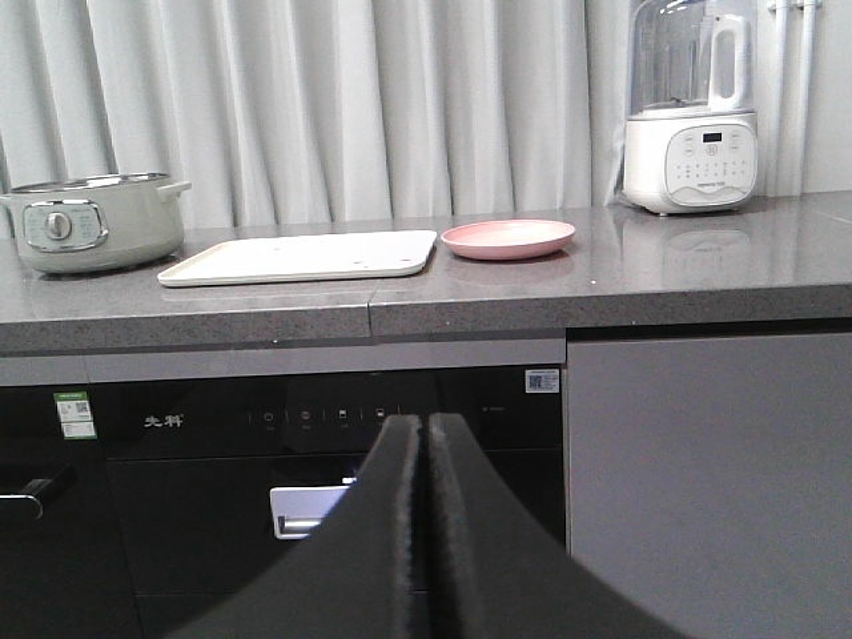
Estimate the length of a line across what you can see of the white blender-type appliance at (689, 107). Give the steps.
Actual size ≈ 21.5 cm
Opposite edges: (630, 107), (752, 107)
Apparent size = 752 - 630 = 122 px
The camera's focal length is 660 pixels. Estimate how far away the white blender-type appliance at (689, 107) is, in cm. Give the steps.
Depth = focal length × actual size / apparent size = 660 × 21.5 / 122 = 116.3 cm
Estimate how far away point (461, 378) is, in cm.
80.1
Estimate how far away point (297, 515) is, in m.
0.875
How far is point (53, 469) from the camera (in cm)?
88.0
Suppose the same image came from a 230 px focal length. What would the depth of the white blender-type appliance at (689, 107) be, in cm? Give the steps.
Depth = focal length × actual size / apparent size = 230 × 21.5 / 122 = 40.5 cm
